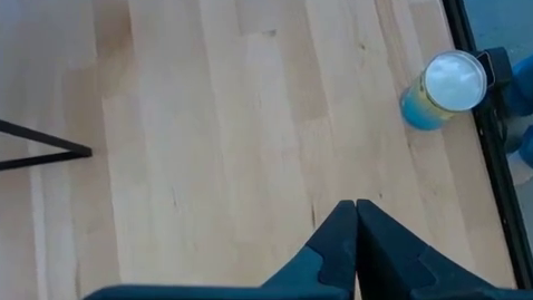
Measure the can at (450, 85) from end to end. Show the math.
Real size ~ 11.0 cm
Opposite edges: (411, 126), (476, 60)
Size in pixels = sqrt((476 - 411)**2 + (126 - 60)**2) = 93 px
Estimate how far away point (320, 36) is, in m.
0.485
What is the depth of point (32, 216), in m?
0.433
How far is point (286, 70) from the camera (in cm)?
47.5
